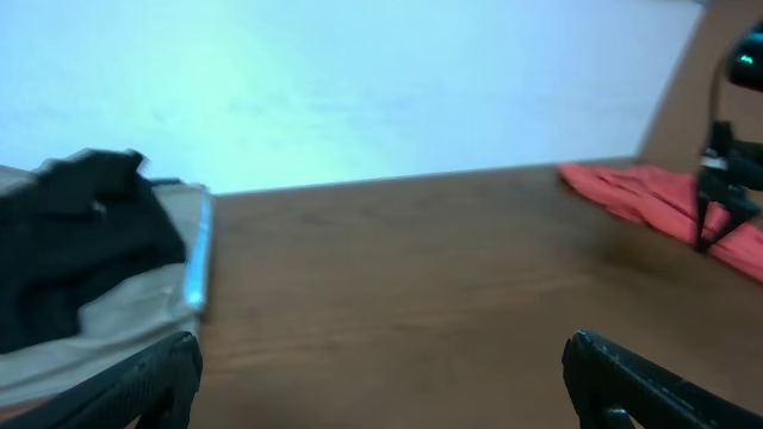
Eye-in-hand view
Fingertips: closer than 0.2m to the dark fabric @ (88, 234)?
(1) No (2) Yes
1

